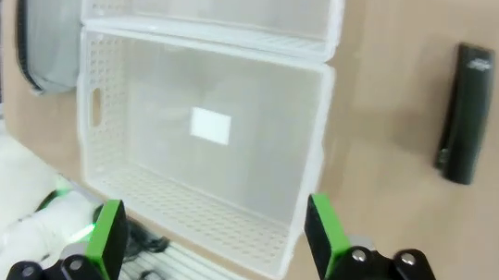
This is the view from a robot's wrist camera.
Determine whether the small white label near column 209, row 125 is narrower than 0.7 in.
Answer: no
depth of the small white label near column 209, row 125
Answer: around 15.4 in
